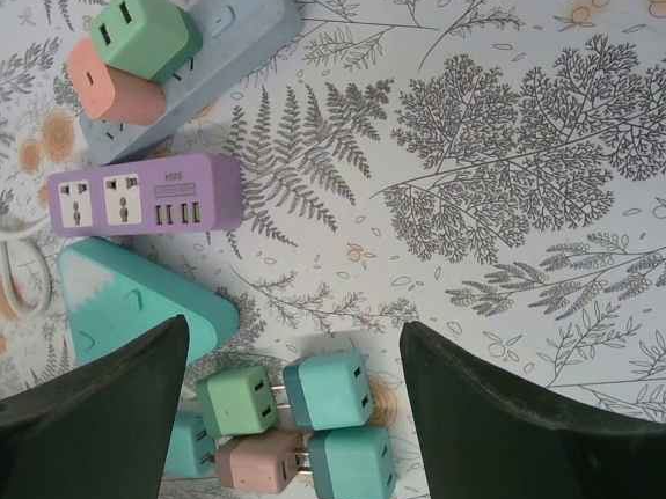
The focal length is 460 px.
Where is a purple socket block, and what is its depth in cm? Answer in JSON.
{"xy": [181, 192], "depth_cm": 28.9}
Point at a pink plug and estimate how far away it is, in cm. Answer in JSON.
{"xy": [114, 94], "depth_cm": 25.2}
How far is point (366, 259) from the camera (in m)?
0.271
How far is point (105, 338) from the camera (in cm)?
33.4
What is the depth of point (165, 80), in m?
0.284
